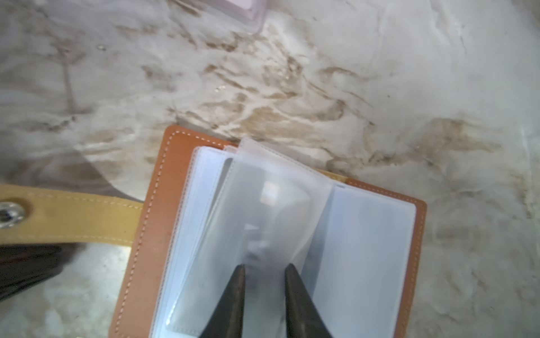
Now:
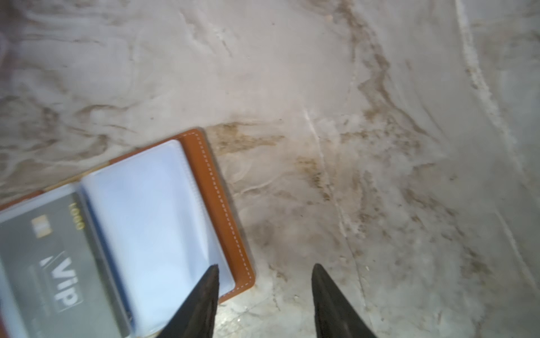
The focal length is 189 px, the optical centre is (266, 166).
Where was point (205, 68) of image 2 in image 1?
[442, 59]
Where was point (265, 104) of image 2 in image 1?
[488, 109]
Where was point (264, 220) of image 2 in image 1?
[474, 225]
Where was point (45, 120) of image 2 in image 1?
[289, 71]
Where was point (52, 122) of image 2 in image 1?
[295, 74]
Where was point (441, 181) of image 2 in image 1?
out of view
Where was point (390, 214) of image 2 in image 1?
out of view
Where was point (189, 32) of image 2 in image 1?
[432, 19]
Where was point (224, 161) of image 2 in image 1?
[446, 157]
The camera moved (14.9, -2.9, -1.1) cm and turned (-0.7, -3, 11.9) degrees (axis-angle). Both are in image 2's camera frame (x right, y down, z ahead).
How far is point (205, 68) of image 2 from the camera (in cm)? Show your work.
Match in image 1: (442, 59)
Lens distortion: small, but non-square pixels can throw off triangulation
Depth ≈ 13.0 cm
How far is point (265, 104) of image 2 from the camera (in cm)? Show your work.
Match in image 1: (488, 109)
Lens distortion: small
With the camera's turn undone = (488, 109) rotated by (0.7, 3, -11.9) degrees = (496, 54)
Parallax in x = 496 - 265 = 231 px
Pixels from centre = 496 - 266 = 230 px
Depth = (focal length × move right - pixels from centre × move ahead) / parallax = (189 × 14.9 - 230 × (-1.1)) / 231 = (2816.1 - (-253)) / 231 = 3069.1 / 231 = 13.3 cm
